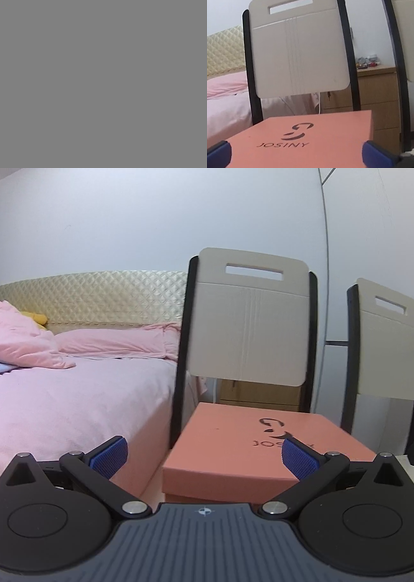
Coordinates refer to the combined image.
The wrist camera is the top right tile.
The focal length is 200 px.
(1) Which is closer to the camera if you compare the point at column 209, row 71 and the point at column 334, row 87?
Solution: point at column 334, row 87
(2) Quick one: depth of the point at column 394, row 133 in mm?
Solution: 977
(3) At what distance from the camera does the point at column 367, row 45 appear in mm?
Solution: 1362
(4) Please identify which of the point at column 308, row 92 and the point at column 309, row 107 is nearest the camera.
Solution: point at column 308, row 92
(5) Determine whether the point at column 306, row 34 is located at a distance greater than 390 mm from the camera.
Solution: yes
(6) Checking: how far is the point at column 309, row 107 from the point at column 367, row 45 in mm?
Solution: 606
